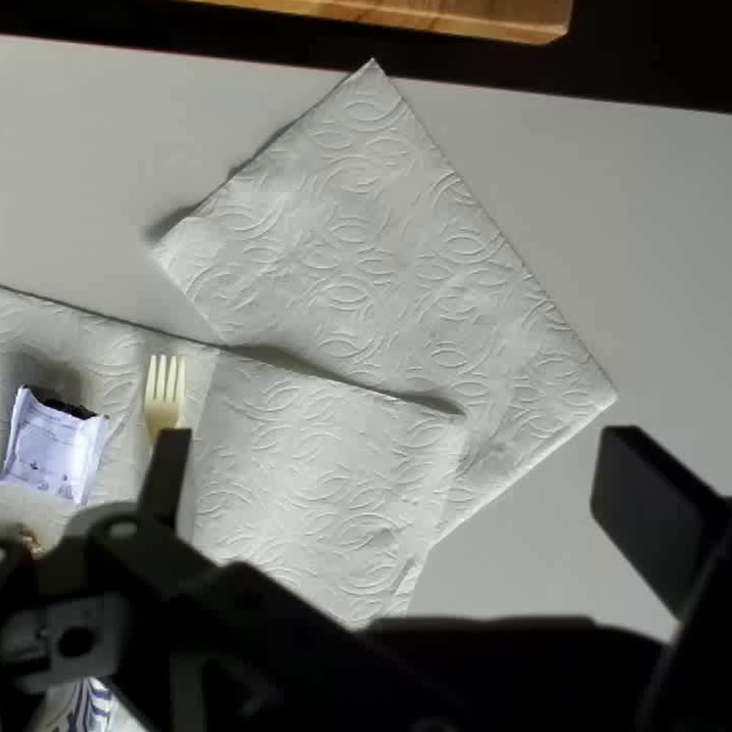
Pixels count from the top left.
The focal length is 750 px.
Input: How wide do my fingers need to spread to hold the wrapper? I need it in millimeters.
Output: It's about 58 millimeters across.
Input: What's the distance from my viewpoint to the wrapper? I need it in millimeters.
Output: About 469 millimeters.
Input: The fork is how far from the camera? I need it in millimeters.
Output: About 484 millimeters.
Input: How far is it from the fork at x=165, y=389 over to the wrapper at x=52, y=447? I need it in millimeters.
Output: Close to 79 millimeters.
